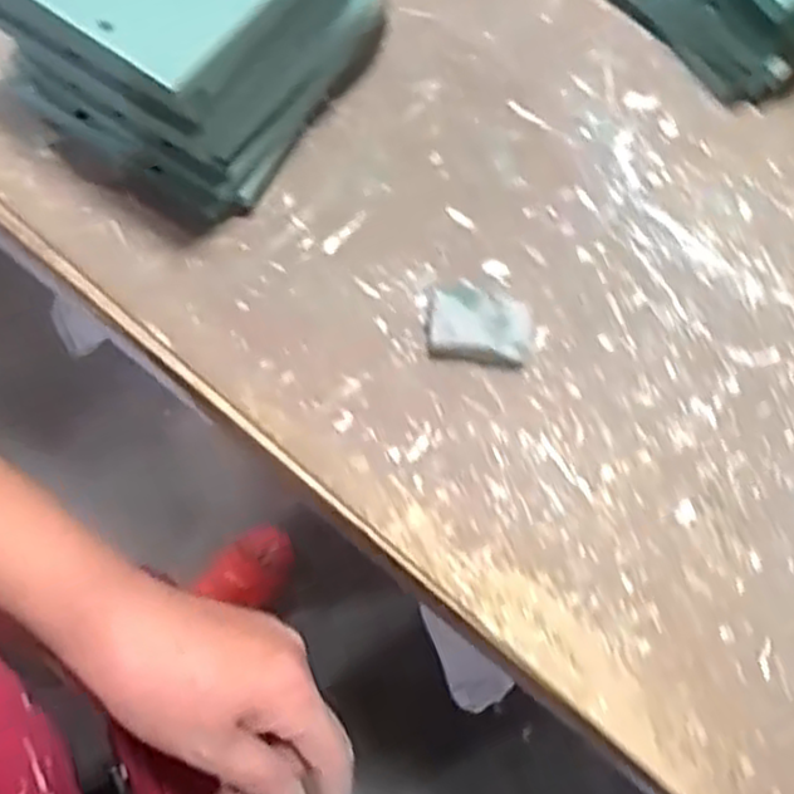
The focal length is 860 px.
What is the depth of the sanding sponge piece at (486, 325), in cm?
45.9
